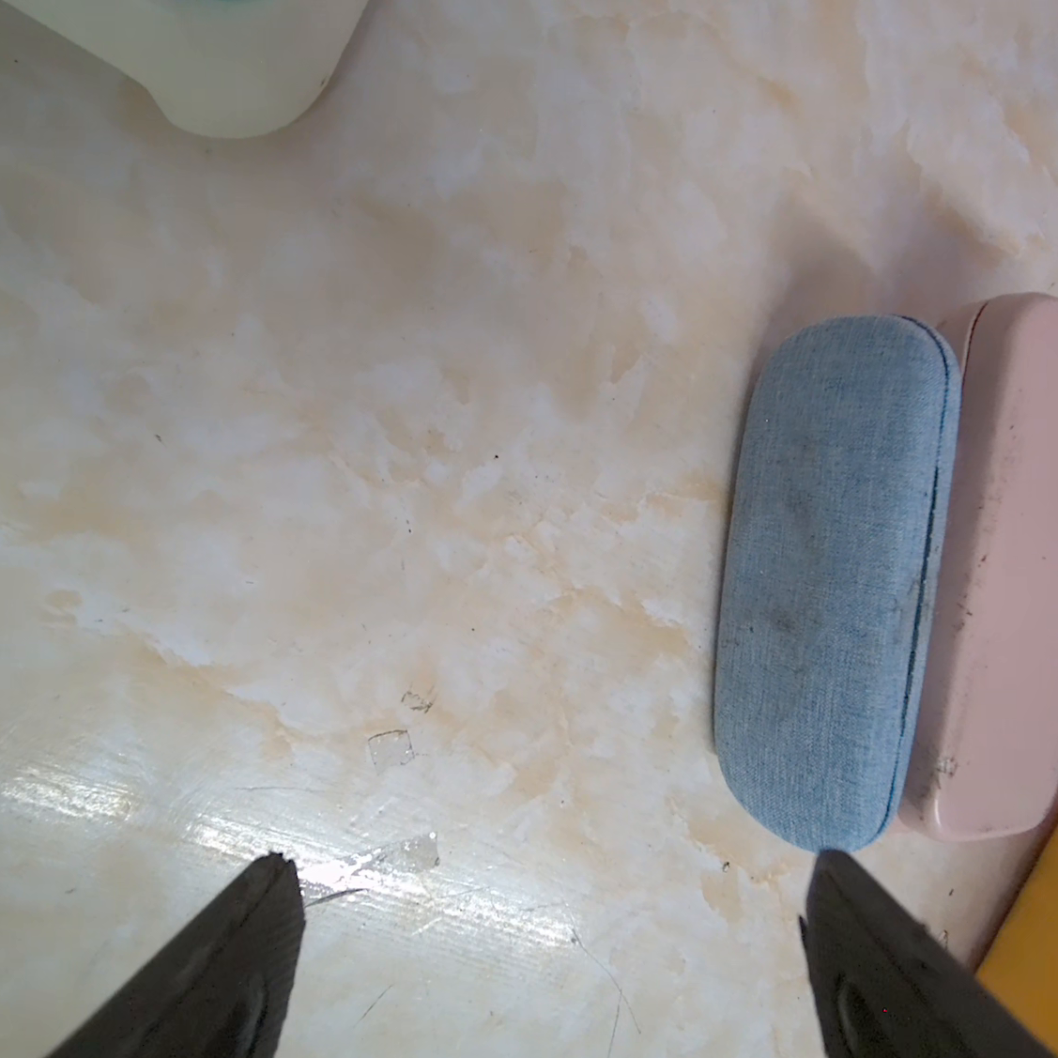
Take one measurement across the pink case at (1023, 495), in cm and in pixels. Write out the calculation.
True size ~ 15.9 cm
Edge pixels: (995, 838), (1040, 294)
Size in pixels = sqrt((1040 - 995)**2 + (838 - 294)**2) = 546 px
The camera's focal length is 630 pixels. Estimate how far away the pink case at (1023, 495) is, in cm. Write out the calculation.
Distance = focal length * true size / size in pixels = 630 * 15.9 / 546 = 18.3 cm
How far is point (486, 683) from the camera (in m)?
0.20
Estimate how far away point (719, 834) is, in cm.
23.9
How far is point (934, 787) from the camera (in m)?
0.19
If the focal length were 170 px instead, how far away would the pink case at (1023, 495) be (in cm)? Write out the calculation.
Distance = focal length * true size / size in pixels = 170 * 15.9 / 546 = 5.0 cm
